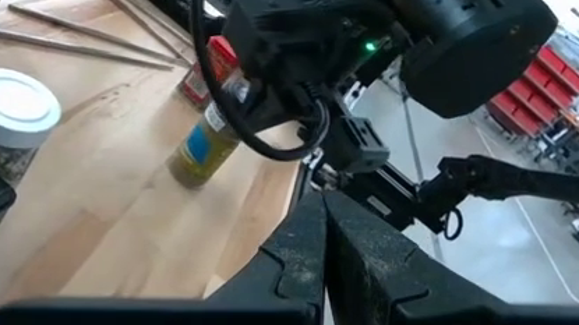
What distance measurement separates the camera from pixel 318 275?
2.68 inches

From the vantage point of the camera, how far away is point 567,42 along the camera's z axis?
4238 millimetres

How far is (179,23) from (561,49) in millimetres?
4579

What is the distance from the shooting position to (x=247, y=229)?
45.8 centimetres

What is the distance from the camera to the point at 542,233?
4698 mm

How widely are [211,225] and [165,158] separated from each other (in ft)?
0.273

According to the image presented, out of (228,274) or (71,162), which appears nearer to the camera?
(71,162)

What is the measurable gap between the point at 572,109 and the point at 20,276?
4953 millimetres

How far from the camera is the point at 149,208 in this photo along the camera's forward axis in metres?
0.387

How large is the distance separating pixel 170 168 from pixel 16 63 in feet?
0.552

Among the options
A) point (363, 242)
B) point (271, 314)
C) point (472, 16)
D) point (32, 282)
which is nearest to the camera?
point (271, 314)

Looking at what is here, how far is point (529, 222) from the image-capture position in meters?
4.634

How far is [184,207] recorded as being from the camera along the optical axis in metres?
0.419

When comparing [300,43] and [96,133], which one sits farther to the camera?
[96,133]

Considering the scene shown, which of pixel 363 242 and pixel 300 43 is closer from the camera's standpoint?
pixel 363 242

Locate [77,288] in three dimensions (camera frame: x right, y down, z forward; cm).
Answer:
(-13.9, 8.2, 29.6)

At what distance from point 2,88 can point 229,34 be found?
0.443 feet

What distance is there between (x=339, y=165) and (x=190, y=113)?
28.4 cm

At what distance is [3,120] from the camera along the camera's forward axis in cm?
20.6

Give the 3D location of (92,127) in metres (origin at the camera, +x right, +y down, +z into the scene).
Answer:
(-0.180, -0.032, 0.405)

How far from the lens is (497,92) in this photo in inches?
10.18

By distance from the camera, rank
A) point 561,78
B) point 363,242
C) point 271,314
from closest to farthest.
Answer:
point 271,314
point 363,242
point 561,78

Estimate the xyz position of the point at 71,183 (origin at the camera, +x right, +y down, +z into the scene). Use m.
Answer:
(-0.170, 0.016, 0.348)
